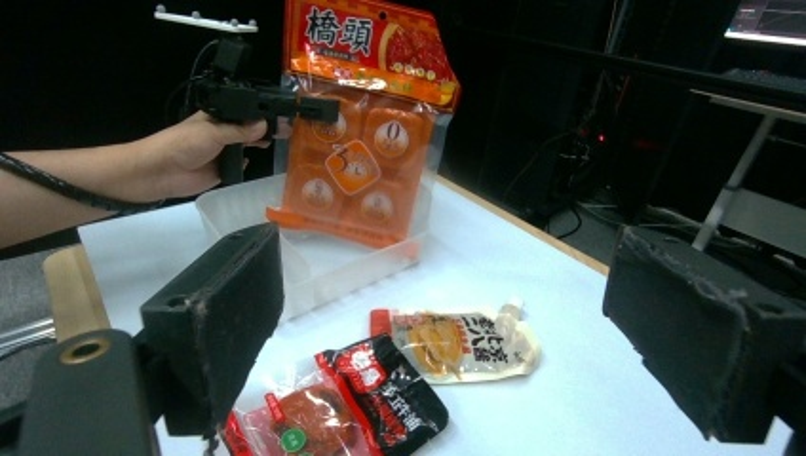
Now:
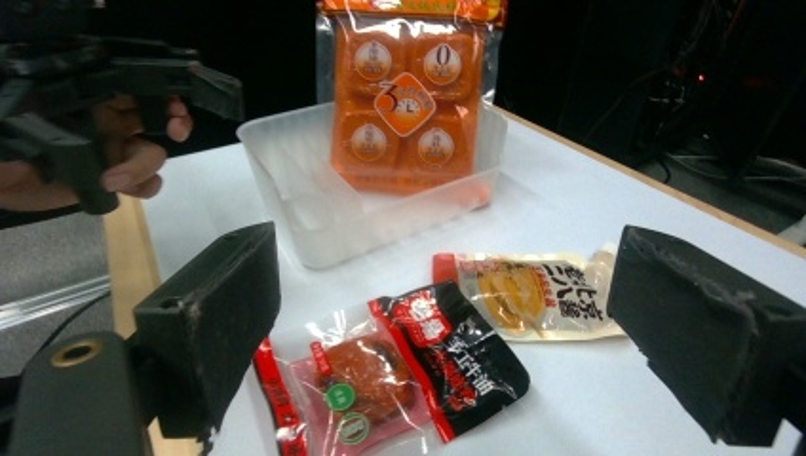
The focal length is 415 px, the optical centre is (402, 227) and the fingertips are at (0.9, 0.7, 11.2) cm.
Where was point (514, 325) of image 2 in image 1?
[437, 370]
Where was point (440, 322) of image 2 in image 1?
[376, 370]
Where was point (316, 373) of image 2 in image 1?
[271, 420]
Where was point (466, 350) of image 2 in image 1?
[398, 393]
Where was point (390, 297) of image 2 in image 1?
[334, 350]
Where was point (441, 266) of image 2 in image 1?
[378, 321]
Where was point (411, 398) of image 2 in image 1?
[353, 437]
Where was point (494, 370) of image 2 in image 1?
[420, 409]
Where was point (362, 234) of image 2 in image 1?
[309, 293]
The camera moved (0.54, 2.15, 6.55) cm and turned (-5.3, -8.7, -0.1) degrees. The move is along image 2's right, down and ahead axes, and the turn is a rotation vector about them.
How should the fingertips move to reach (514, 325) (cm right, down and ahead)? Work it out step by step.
Match in image 1: (437, 370)
Lens distortion: small
Without the rotation = (437, 370) rotated by (5.3, 8.7, 0.1) degrees = (500, 331)
Parallax in x = 500 - 514 = -14 px
Pixels from centre = 500 - 402 = 98 px
Depth = (focal length * move right - pixels from centre * move ahead) / parallax = (415 * 0.54 - 98 * 6.55) / (-14) = (224.1 - 641.9) / (-14) = -417.8 / (-14) = 29.8 cm
Right of the camera = (x - centre x) * depth / focal length = (514 - 402) * 29.8 / 415 = 8.0 cm
Down from the camera = (y - centre y) * depth / focal length = (325 - 227) * 29.8 / 415 = 7.0 cm
From the fingertips = (right, down, depth) - fingertips = (8.0, 7.0, 29.8) - (0.9, 0.7, 11.2) = (7.1, 6.3, 18.6) cm
Is that point where the fingertips would close? no
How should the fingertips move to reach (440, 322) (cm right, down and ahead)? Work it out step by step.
Match in image 1: (376, 370)
Lens distortion: small
Without the rotation = (376, 370) rotated by (5.3, 8.7, 0.1) degrees = (439, 328)
Parallax in y = 328 - 322 = 6 px, too small to triangulate
Depth: about 30.0 cm
Right of the camera = (x - centre x) * depth / focal length = (440 - 402) * 30.0 / 415 = 2.7 cm
Down from the camera = (y - centre y) * depth / focal length = (322 - 227) * 30.0 / 415 = 6.9 cm
From the fingertips = (right, down, depth) - fingertips = (2.7, 6.9, 30.0) - (0.9, 0.7, 11.2) = (1.8, 6.2, 18.8) cm
Is that point where the fingertips would close? no
